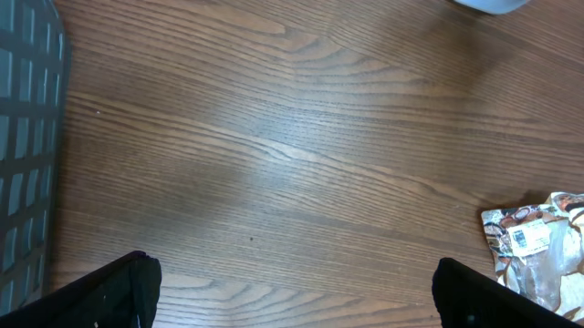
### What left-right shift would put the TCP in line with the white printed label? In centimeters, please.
Right by 30.4cm.

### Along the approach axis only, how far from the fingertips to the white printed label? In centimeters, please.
23.0cm.

